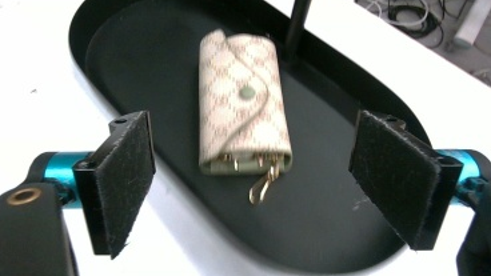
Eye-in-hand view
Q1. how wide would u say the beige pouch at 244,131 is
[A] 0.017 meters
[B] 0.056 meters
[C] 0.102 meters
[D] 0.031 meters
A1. [B]

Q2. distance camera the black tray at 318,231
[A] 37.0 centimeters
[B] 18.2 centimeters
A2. [B]

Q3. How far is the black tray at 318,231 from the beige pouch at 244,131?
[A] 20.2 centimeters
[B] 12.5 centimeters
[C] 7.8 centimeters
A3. [C]

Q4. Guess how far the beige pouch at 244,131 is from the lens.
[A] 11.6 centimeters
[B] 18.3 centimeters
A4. [B]

